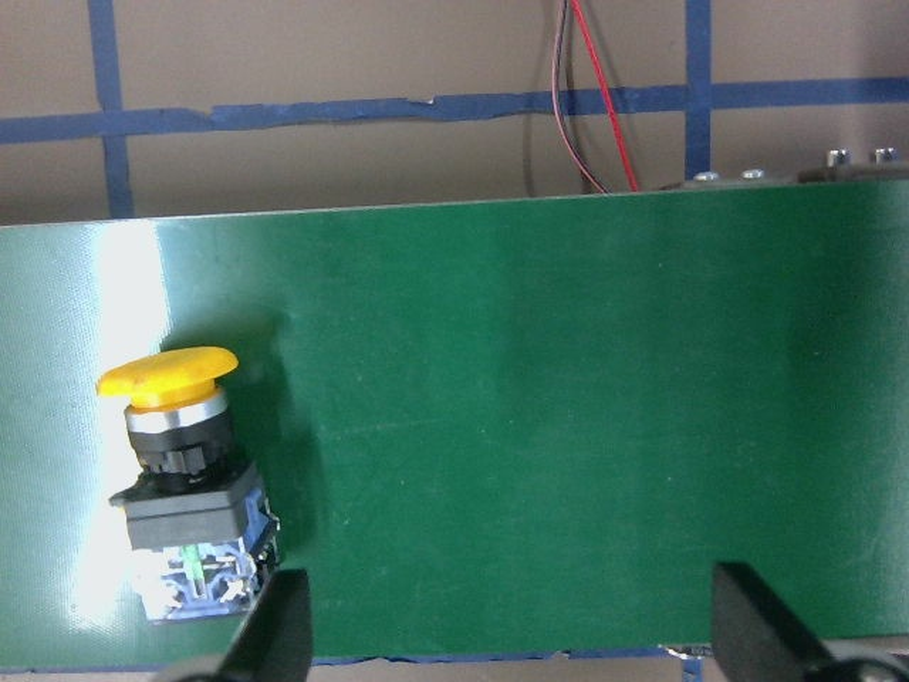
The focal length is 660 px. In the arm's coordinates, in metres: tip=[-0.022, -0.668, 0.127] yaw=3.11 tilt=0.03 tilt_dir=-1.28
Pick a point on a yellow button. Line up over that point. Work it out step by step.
Yellow button: at (176, 469)
Where the gripper would land: (496, 506)
Gap right in the picture ≈ -0.093 m
Gap up in the picture ≈ 0.020 m
Picture right, in the arm's axes = (cos(yaw), sin(yaw)) = (cos(3.11), sin(3.11)) = (-1.000, 0.032)
Picture up, in the arm's axes = (-sin(yaw), cos(yaw)) = (-0.032, -1.000)
Move = gap right × picture right + gap up × picture up = -0.093 × (-1.000, 0.032) + 0.020 × (-0.032, -1.000) = (0.092, -0.023) m
Target = tip + move = (-0.022, -0.668) + (0.092, -0.023) = (0.070, -0.691) m
Length of the move = √(0.092² + (-0.023)²) = 0.095 m
Lined up to begin with (within 0.02 m)? 0.095 ≥ 0.02, so no
